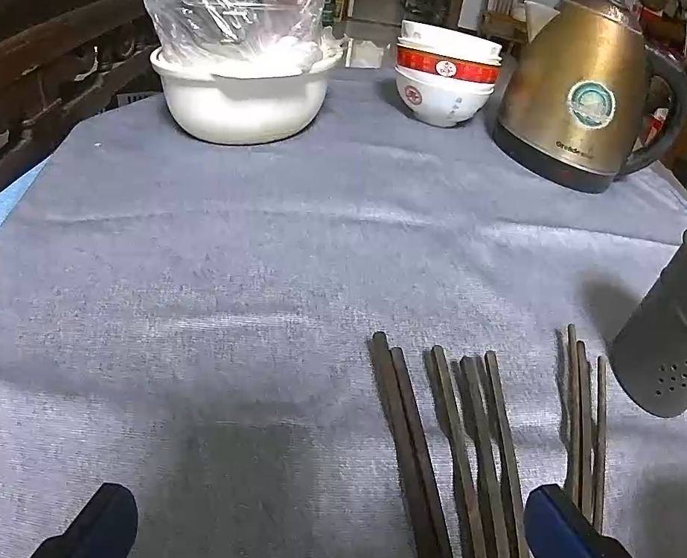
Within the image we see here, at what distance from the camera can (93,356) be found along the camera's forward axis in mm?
221

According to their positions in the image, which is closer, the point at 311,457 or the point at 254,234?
the point at 311,457

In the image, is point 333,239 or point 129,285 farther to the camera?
point 333,239

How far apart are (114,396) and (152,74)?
61.5 cm

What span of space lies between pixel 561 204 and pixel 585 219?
0.029 m

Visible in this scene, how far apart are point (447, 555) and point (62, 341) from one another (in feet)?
0.763

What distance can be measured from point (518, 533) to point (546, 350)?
126 millimetres

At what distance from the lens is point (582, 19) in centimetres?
36.2

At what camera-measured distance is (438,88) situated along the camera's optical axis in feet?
1.479

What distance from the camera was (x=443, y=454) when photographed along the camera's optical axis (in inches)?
8.18

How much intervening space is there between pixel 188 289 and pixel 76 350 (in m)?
0.077

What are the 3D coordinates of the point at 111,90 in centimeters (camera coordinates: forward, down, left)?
(53.1, -27.1, 30.8)

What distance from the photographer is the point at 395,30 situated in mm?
3804

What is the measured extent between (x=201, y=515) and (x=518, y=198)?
374 millimetres

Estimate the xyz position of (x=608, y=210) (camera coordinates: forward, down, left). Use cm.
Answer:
(43.2, -8.4, -28.3)

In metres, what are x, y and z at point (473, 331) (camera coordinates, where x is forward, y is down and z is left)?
(0.271, 0.030, -0.079)

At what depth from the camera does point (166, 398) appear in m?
0.210

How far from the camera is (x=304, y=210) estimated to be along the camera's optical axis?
34.0 cm

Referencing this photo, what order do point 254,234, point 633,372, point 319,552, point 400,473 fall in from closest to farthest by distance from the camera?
point 319,552
point 400,473
point 633,372
point 254,234

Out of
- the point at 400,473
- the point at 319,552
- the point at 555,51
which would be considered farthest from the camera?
the point at 555,51

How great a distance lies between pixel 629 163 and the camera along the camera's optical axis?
1.540 ft

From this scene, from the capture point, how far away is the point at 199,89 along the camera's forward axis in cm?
35.8
